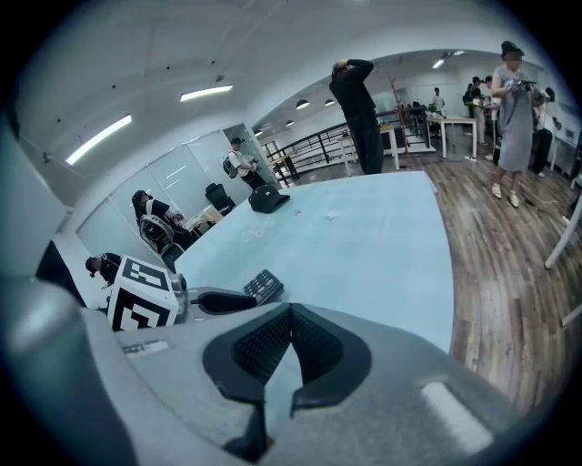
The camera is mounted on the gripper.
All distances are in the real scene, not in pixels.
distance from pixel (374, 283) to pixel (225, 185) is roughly 4.0 m
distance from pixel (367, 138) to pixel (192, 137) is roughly 3.8 m
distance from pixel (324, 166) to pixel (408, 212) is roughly 3.9 m
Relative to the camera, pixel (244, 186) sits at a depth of 3.8 m.
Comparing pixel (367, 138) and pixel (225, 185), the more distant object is pixel (225, 185).
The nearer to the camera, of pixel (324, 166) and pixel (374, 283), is pixel (374, 283).
